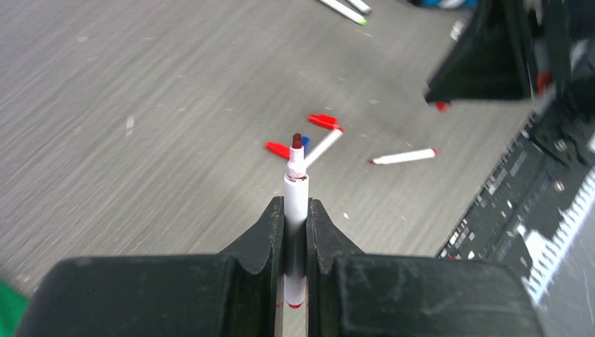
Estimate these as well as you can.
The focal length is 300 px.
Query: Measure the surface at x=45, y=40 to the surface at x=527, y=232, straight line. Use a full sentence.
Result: The distance separating the surface at x=45, y=40 and the surface at x=527, y=232 is roughly 62.9 cm.
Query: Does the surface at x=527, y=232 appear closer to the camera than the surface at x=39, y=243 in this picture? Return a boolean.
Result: False
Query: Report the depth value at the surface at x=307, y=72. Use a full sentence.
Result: In camera coordinates, the surface at x=307, y=72 has a depth of 38.3 cm.
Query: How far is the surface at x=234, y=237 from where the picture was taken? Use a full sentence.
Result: The camera is separated from the surface at x=234, y=237 by 33.7 cm.
